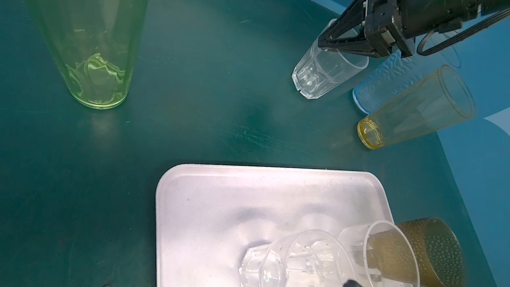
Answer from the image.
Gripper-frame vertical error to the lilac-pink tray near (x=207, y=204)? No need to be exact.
7cm down
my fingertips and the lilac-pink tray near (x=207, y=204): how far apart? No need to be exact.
16cm
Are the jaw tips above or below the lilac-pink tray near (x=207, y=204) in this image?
below
